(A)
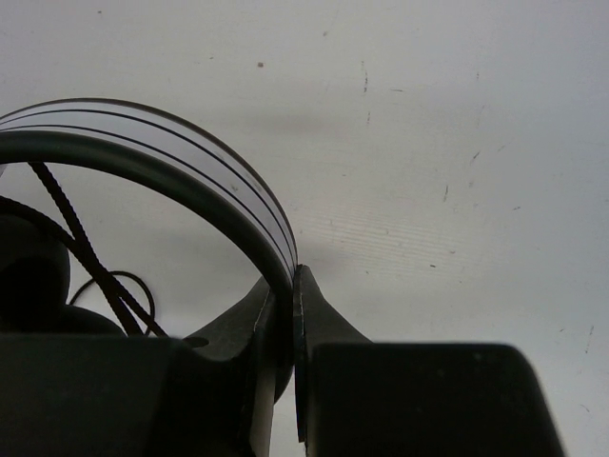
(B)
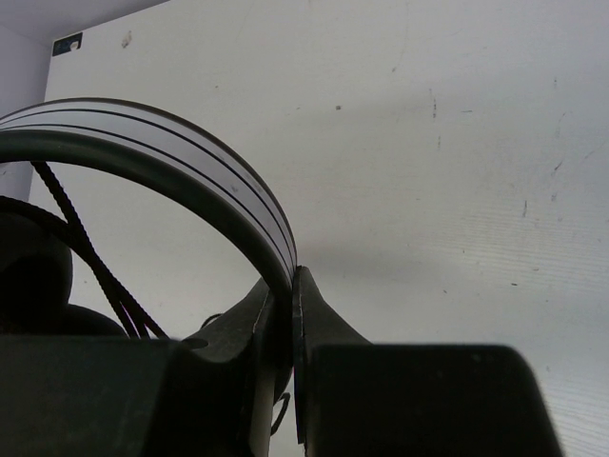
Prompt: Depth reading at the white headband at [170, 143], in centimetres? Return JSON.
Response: {"estimate_cm": 9.6}

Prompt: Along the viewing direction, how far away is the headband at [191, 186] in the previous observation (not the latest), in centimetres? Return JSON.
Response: {"estimate_cm": 8.9}

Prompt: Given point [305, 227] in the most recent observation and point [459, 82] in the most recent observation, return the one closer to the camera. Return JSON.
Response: {"estimate": "point [459, 82] in the most recent observation"}

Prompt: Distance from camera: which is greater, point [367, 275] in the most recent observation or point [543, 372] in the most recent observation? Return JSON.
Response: {"estimate": "point [367, 275] in the most recent observation"}

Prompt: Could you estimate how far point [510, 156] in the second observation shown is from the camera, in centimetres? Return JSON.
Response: {"estimate_cm": 34.5}

